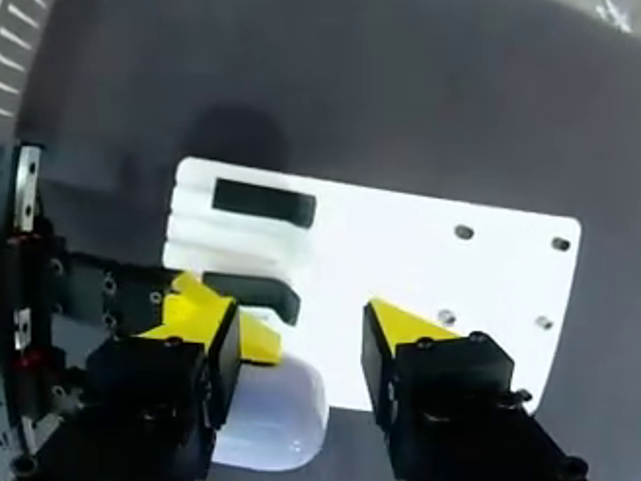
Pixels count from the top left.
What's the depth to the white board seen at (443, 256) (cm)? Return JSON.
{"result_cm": 26.6}

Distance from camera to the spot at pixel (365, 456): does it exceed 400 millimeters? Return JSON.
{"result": false}

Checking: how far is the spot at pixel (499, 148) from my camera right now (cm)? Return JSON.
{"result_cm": 26.4}

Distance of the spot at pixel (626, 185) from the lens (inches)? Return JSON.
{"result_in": 10.3}

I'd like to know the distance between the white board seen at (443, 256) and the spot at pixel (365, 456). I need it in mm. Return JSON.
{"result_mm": 166}

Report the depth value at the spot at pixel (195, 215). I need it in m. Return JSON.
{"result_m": 0.269}

